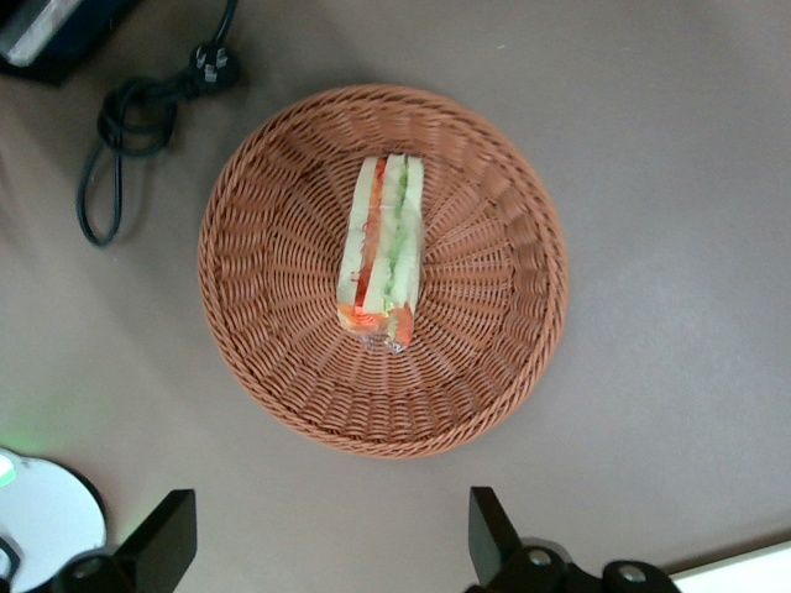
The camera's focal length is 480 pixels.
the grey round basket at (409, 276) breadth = Not in the image.
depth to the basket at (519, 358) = 37.8cm.
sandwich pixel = (383, 253)
